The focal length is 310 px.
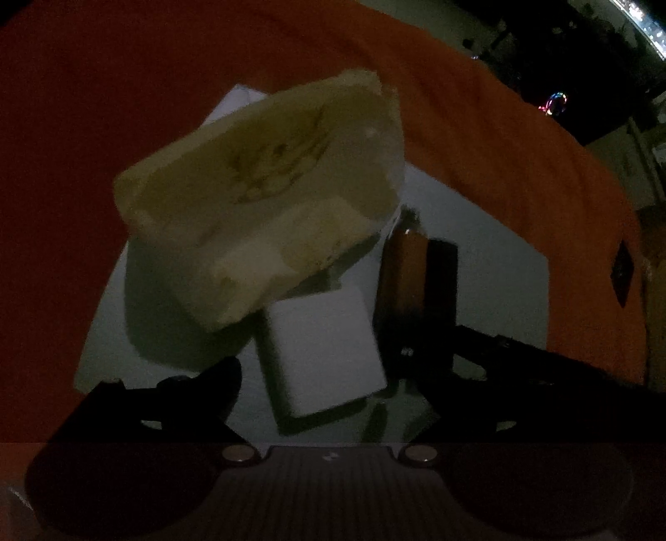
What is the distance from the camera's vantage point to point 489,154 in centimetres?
35.2

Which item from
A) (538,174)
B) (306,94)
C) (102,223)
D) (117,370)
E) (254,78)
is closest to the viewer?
(306,94)

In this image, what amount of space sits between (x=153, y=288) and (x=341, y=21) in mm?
439

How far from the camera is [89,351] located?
0.14 meters

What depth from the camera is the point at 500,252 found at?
0.26m

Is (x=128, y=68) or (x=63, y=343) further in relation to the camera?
(x=128, y=68)

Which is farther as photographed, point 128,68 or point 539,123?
point 539,123

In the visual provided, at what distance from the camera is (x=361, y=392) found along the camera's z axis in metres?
0.17

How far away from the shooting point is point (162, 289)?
164 millimetres

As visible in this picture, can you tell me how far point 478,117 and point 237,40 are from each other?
0.34 metres

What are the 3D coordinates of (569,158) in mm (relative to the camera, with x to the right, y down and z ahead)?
(481, -264, 448)

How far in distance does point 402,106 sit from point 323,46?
12.8 cm

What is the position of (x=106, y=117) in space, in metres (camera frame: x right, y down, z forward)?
(-0.206, -0.159, 0.201)

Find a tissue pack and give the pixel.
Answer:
(258, 195)

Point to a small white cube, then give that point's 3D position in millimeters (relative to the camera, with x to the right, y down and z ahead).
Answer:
(324, 354), at (-3, 35, 166)

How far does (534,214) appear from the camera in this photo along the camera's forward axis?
35.6 cm

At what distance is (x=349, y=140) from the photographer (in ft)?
0.52

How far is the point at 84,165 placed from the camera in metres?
0.19

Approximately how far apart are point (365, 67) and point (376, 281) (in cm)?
29.1
